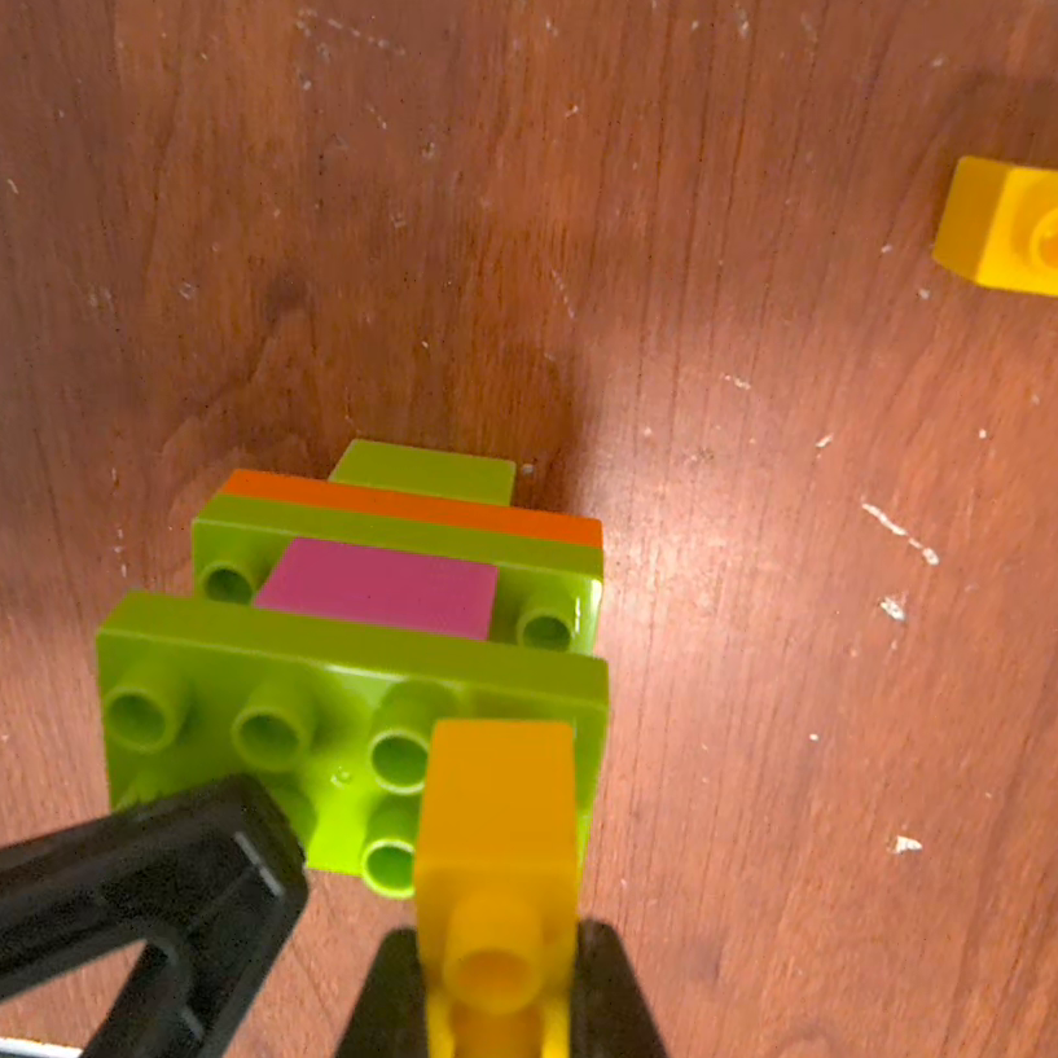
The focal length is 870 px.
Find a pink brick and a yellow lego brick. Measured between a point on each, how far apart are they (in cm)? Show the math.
Pink brick: pixel (348, 583), depth ≈ 11.8 cm
Yellow lego brick: pixel (1048, 232), depth ≈ 12.5 cm
Difference in the image plane ≈ 11.0 cm
Depth difference = 12.5 − 11.8 = 0.7 cm
Total distance = √(difference in the image plane² + depth difference²) = √(11.0² + 0.7²) = 11.0 cm
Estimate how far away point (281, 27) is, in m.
0.143
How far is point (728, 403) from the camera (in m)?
0.159
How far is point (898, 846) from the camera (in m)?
0.193
